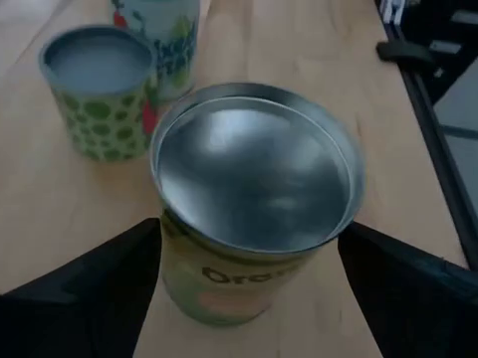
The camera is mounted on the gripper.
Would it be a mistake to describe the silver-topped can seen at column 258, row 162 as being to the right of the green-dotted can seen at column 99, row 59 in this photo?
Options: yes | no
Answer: no
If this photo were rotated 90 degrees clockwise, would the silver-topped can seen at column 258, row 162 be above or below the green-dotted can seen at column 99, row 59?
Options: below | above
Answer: below
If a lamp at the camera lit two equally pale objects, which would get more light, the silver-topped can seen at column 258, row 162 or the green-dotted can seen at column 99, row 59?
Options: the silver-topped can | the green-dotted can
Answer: the silver-topped can
